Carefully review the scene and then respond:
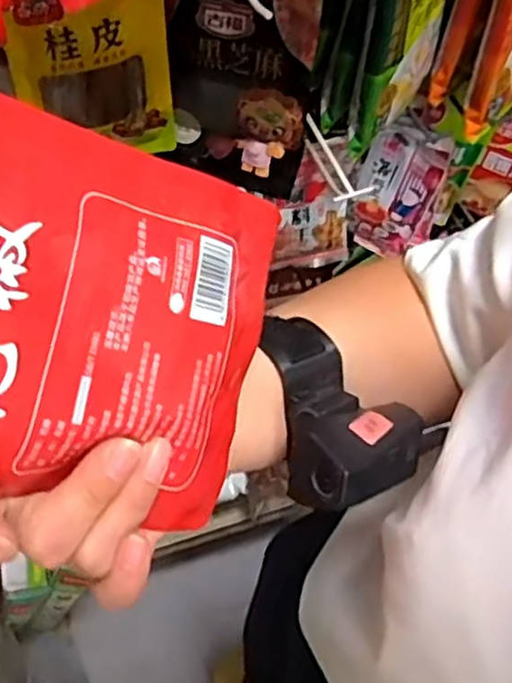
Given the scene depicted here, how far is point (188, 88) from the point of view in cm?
62.6

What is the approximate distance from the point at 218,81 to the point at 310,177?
21.1 centimetres

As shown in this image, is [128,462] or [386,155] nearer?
[128,462]

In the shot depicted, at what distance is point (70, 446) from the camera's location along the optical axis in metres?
0.239

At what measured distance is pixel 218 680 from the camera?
1276 millimetres

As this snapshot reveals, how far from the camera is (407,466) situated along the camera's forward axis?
0.329 meters

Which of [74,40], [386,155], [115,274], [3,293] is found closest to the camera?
[3,293]

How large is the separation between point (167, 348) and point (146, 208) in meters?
0.051

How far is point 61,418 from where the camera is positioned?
0.758ft

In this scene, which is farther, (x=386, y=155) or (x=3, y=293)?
(x=386, y=155)

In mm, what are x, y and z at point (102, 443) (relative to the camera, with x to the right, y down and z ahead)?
(-55, 34, 248)

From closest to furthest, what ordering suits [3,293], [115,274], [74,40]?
[3,293] < [115,274] < [74,40]

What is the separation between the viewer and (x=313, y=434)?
0.994ft

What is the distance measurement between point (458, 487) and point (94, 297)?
14.4 centimetres

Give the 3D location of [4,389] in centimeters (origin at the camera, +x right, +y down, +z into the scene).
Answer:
(-8.0, 1.4, 21.6)

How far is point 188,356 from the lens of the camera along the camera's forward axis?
0.264m

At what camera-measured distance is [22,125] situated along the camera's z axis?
20.9 cm

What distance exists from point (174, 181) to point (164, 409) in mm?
84

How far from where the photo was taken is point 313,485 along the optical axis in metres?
0.300

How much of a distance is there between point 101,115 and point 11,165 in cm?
41.5

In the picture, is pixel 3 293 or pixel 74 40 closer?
pixel 3 293

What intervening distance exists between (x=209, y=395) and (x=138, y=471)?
41mm

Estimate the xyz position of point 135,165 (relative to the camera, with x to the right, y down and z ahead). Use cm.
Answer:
(-4.4, -6.4, 24.3)
